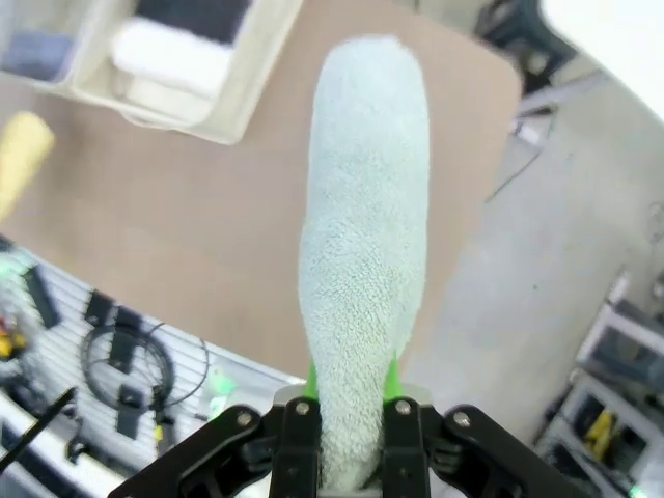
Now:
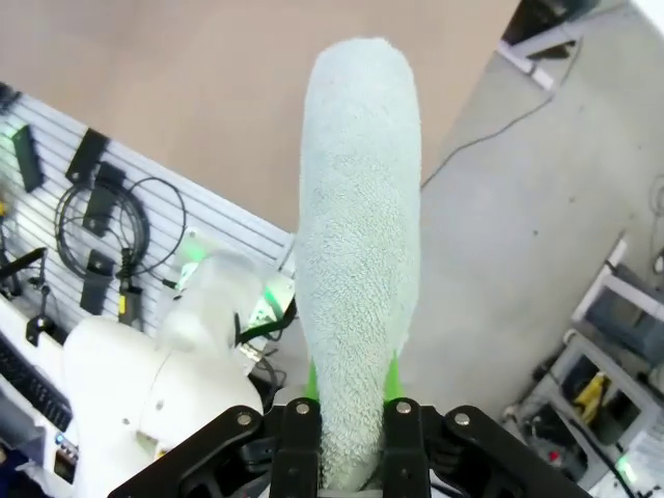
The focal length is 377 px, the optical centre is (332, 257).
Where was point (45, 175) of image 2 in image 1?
[62, 314]
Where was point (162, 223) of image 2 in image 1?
[186, 361]
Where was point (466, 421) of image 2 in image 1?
on the gripper
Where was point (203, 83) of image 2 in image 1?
[212, 258]
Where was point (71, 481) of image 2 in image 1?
out of view
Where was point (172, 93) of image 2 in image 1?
[183, 268]
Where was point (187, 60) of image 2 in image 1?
[192, 234]
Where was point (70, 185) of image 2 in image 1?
[90, 326]
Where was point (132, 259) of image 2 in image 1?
[162, 394]
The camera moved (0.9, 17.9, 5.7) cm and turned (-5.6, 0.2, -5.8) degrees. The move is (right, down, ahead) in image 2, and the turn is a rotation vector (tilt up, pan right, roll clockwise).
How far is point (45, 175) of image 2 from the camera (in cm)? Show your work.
Match in image 1: (62, 314)
Lens distortion: too large to triangulate
Depth ≈ 64.7 cm
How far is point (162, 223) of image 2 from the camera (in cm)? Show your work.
Match in image 1: (186, 361)
Lens distortion: too large to triangulate
Depth ≈ 68.3 cm
